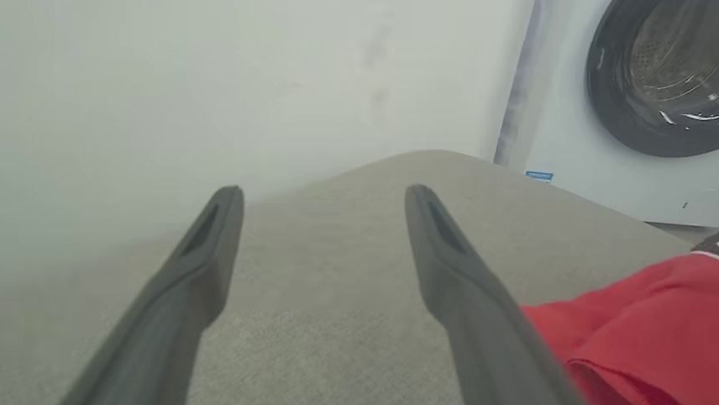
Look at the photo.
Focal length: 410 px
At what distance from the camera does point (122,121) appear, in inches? 18.1 inches
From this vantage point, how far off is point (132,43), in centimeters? 43.3 centimeters
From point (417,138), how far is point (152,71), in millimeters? 550 millimeters
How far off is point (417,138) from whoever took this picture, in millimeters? 871 millimeters
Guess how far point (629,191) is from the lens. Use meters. 1.064 meters
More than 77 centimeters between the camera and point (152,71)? no
